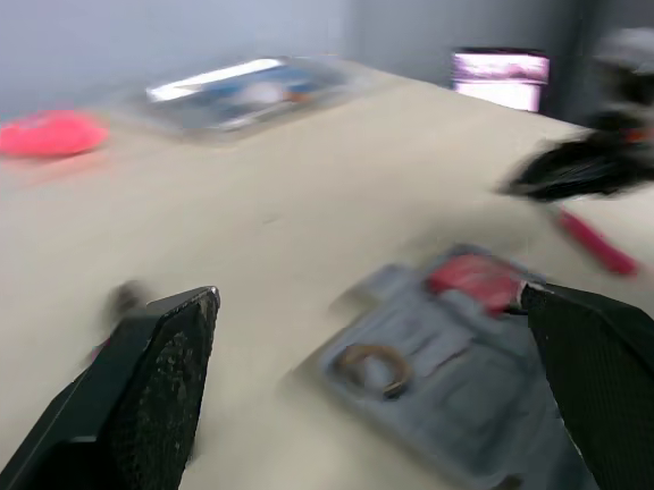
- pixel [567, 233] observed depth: 440 mm
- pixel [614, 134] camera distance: 322 mm
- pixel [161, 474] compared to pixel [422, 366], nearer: pixel [161, 474]
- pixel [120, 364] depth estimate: 64 mm
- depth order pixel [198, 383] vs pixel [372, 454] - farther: pixel [372, 454]
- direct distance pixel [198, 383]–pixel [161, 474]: 22 mm
